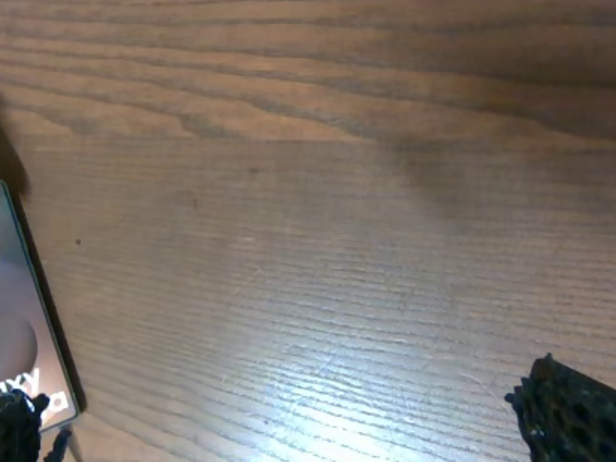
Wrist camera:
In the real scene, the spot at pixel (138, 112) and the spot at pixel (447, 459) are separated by 24.2 cm, point to point.
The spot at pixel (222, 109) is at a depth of 26.1 cm.
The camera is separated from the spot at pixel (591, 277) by 20.7 cm.
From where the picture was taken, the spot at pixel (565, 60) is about 21.4 cm away.
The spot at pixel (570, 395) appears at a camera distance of 8.0 cm.
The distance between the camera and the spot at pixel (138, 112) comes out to 27.7 cm.
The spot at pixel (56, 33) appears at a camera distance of 30.0 cm.
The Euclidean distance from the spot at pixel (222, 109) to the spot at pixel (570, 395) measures 22.1 cm.
